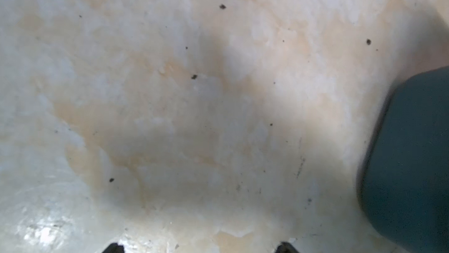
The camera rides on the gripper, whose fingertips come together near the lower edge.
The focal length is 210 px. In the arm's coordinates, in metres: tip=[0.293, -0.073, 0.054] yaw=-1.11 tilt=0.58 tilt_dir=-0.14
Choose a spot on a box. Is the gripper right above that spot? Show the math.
Box: at (431, 172)
Spot straight below the gripper: (181, 217)
Error right in the image ≈ 0.156 m
Error up in the image ≈ 0.026 m
Image right, in the arm's axes = (cos(yaw), sin(yaw)) = (cos(-1.11), sin(-1.11)) = (0.445, -0.896)
Image up, in the arm's axes = (-sin(yaw), cos(yaw)) = (0.896, 0.445)
Move = error right × image right + error up × image up = 0.156 × (0.445, -0.896) + 0.026 × (0.896, 0.445) = (0.093, -0.128) m
Target = tip + move = (0.293, -0.073) + (0.093, -0.128) = (0.386, -0.201) m
Length of the move = √(0.093² + (-0.128)²) = 0.158 m
Lined up (within 0.02 m)? 0.158 ≥ 0.02, so no
